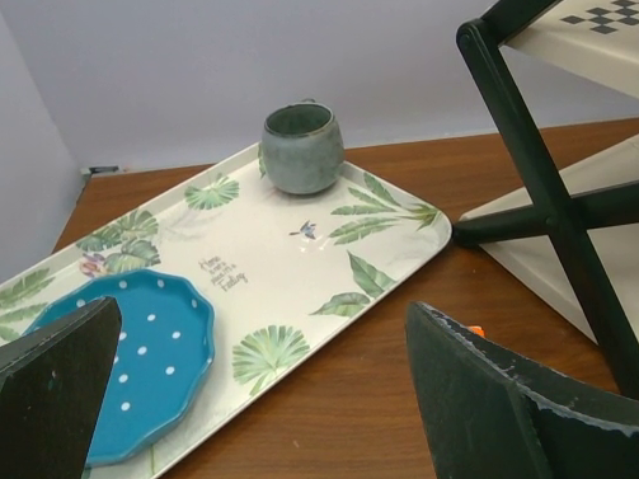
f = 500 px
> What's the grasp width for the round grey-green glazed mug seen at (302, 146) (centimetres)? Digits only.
9.0
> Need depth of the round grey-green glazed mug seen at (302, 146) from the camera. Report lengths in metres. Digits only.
0.536
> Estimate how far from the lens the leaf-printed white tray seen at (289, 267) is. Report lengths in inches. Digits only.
20.0
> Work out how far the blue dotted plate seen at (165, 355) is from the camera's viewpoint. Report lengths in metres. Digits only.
0.433
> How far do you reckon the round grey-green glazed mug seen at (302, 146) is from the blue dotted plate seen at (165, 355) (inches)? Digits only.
10.1
